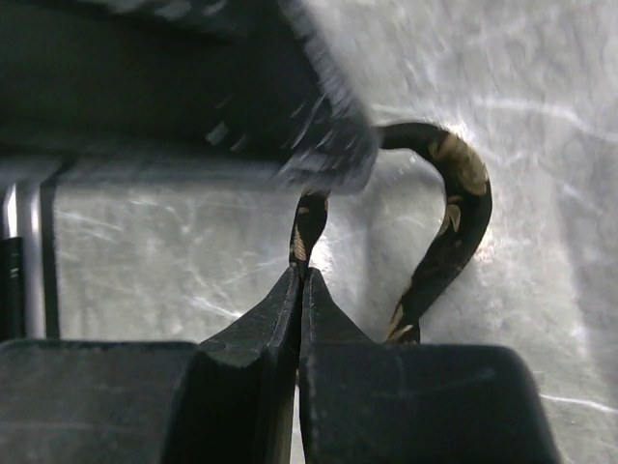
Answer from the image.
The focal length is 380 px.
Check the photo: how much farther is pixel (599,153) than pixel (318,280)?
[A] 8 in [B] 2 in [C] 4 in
B
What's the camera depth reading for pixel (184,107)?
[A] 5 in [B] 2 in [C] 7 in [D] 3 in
B
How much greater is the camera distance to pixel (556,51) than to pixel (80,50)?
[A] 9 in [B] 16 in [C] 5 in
C
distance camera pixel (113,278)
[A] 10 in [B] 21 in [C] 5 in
A
